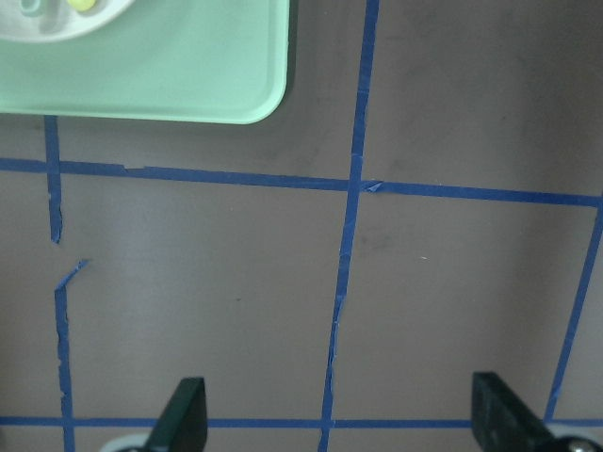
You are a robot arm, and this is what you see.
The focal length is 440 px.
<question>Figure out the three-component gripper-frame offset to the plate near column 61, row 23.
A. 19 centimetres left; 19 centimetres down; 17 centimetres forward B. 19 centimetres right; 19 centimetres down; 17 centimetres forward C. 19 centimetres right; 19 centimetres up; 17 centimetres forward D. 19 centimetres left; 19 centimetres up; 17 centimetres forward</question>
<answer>D</answer>
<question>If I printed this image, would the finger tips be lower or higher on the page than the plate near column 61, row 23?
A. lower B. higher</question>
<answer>A</answer>
